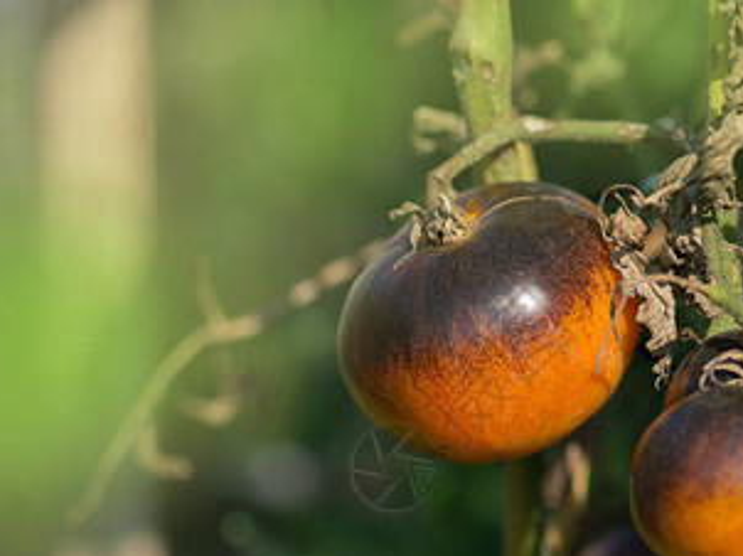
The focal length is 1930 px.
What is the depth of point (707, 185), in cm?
40.8
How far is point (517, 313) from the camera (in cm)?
41.9
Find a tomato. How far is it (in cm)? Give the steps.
Pixel: (490, 328)
Endpoints: (362, 407), (608, 254)
Span in the image = sqrt((608 - 362)**2 + (407 - 254)**2) = 290 px
Physical span ~ 6.4 cm
Distance = focal length * physical span / span in the image = 1930 * 6.4 / 290 = 42.6 cm
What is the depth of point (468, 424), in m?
0.427
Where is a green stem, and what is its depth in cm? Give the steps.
Pixel: (537, 136)
Endpoints: (429, 173), (672, 131)
Span in the image = sqrt((672 - 429)**2 + (173 - 131)**2) = 247 px
Physical span ~ 5.8 cm
Distance = focal length * physical span / span in the image = 1930 * 5.8 / 247 = 45.3 cm
